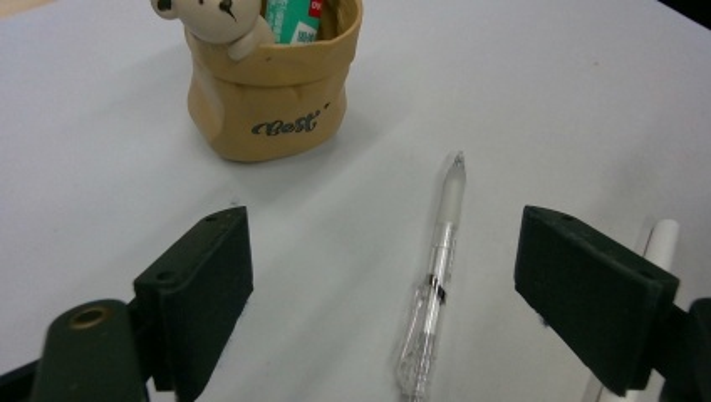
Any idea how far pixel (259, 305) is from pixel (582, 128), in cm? About 25.5 centimetres.
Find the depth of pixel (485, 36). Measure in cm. I'd estimate 30.2 centimetres.
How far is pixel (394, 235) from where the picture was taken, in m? I'd estimate 0.199 metres.
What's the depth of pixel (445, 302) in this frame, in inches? 7.3 inches from the camera.
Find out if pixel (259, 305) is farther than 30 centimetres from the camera No
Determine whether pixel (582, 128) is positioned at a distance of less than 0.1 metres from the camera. No
